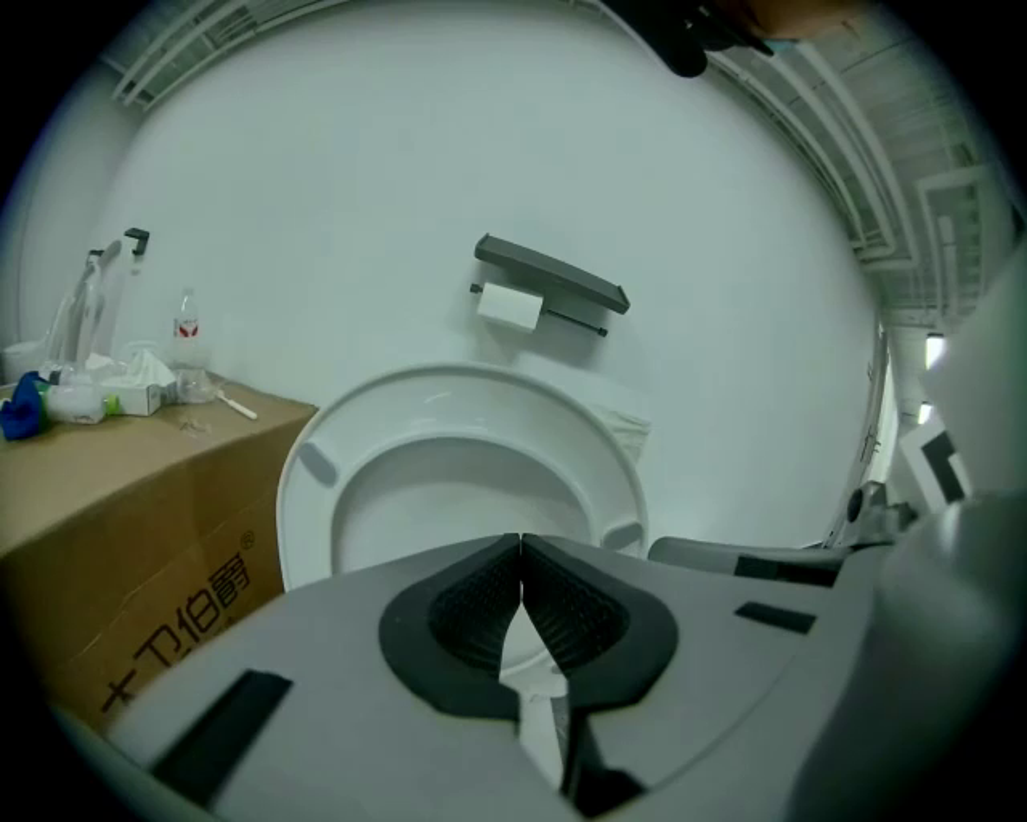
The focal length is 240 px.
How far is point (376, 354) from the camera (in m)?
0.439
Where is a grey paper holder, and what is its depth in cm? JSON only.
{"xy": [551, 276], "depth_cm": 36.6}
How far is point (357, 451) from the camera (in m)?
0.190
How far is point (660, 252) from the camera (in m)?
0.457
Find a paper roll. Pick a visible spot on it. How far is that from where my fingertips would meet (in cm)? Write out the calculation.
Where the fingertips would meet: at (533, 523), depth ≈ 11.0 cm
Paper roll: at (511, 309), depth ≈ 39.0 cm
Ahead = object depth − fingertip depth = 39.0 − 11.0 = 28.0 cm
Right of the fingertips ≈ -1.8 cm
Down from the fingertips ≈ -22.6 cm
Straight-line distance = √(ahead² + right² + down²) = √(28.0² + (-1.8)² + (-22.6)²) = 36.0 cm
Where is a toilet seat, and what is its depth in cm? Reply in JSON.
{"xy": [321, 482], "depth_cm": 18.5}
